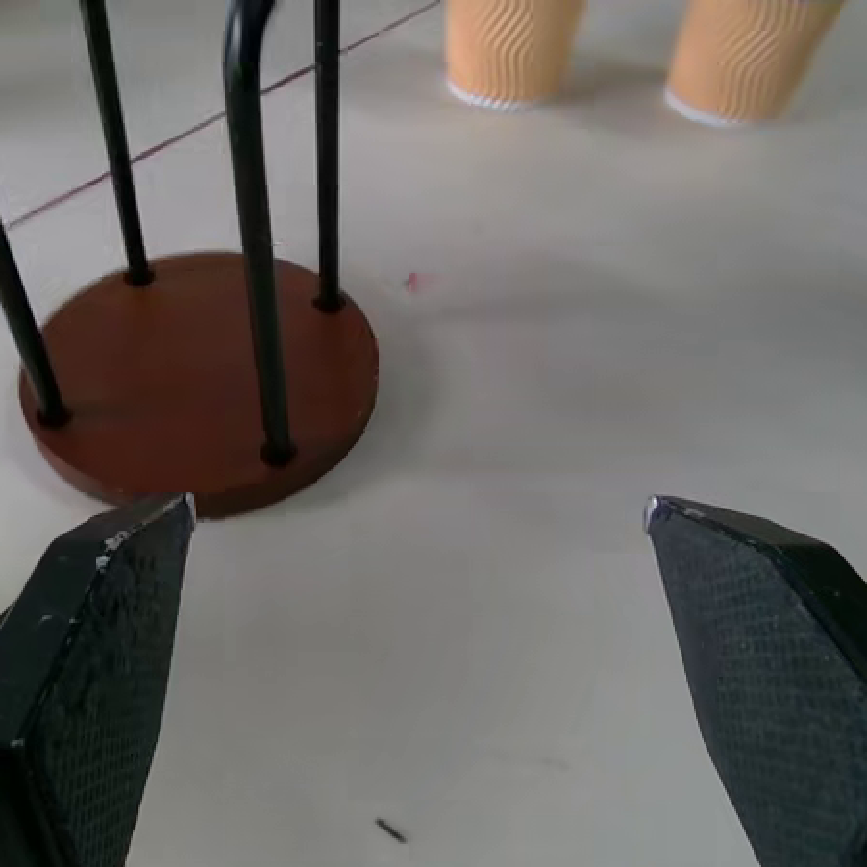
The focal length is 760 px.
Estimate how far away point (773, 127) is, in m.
0.328
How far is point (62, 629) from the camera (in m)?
0.065
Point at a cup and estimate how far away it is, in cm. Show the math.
Location: (508, 47)
Edges: (446, 54), (569, 54)
Size in pixels = 569 − 446 = 123 px
Real size ≈ 5.3 cm
Depth = focal length × real size / size in pixels = 760 × 5.3 / 123 = 32.7 cm
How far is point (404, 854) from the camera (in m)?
0.142
